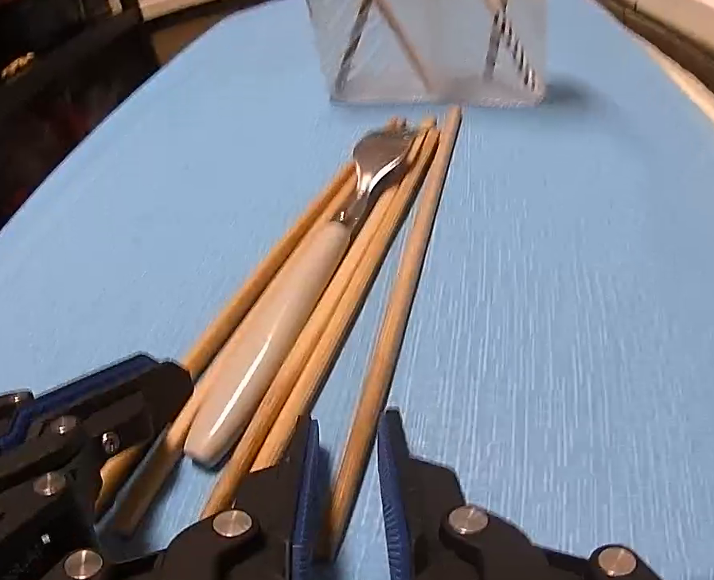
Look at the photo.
Q1. Tell me how far into the scene the spot at pixel (286, 260) sits, measured from the camera. I need it in centimeters.
A1. Estimated at 19 cm.

Q2. the depth at the spot at pixel (89, 138) (centimeters)?
A2. Its depth is about 37 cm.

Q3. Is the spot at pixel (509, 540) farther from the camera than the spot at pixel (197, 14), or is it the other way around?
A3. The spot at pixel (197, 14) is the more distant one.

Q4. Tell me how far into the scene the spot at pixel (330, 489) sits, measured from the camera. I need it in centimeters.
A4. Its depth is about 12 cm.

Q5. How much is the distance from the spot at pixel (330, 489) to the spot at pixel (197, 14) (centimeters)?
A5. About 103 cm, straight-line.

Q6. is the spot at pixel (701, 491) behind the spot at pixel (415, 223) depth-wise
A6. no

